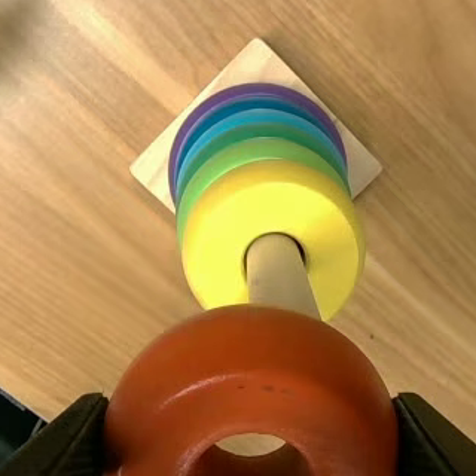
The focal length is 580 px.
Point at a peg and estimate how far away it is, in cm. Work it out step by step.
Location: (278, 275)
Edge pixels: (249, 289), (307, 273)
Apparent size = sqrt((307 - 249)^2 + (289 - 273)^2) = 60 px
Actual size ≈ 1.4 cm
Distance = focal length * actual size / apparent size = 580 * 1.4 / 60 = 13.5 cm
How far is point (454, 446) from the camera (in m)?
0.071
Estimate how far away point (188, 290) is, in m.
0.299
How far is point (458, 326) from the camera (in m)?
0.312
